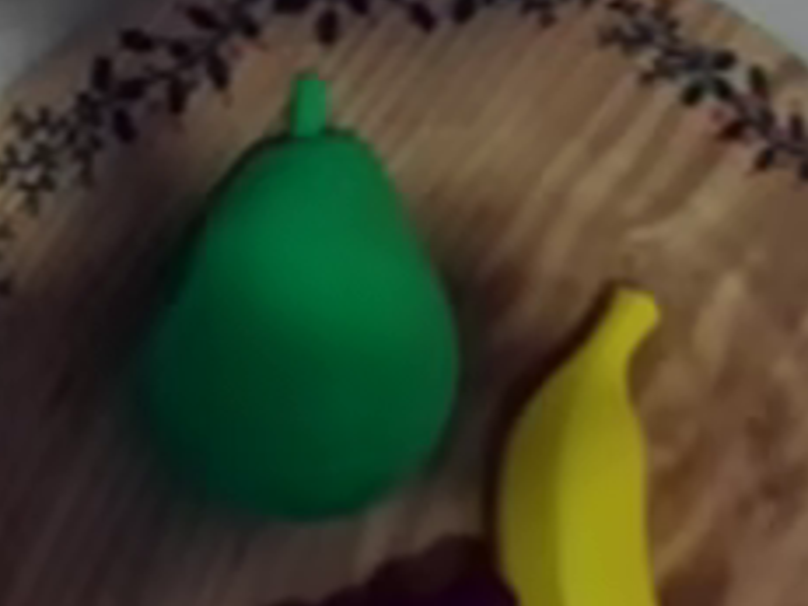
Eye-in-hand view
### Camera-to-banana range? In mm, please. A rough figure will do. Say it as you would aloud.
Two hundred eighty-three millimetres.

### Depth reading at the board? In mm, please. A rough figure will do. Say it as you would aloud.
Three hundred sixteen millimetres.

### The pear: how wide? In mm, please. A rough figure will do. Say it as you would aloud.
Fifty-seven millimetres.

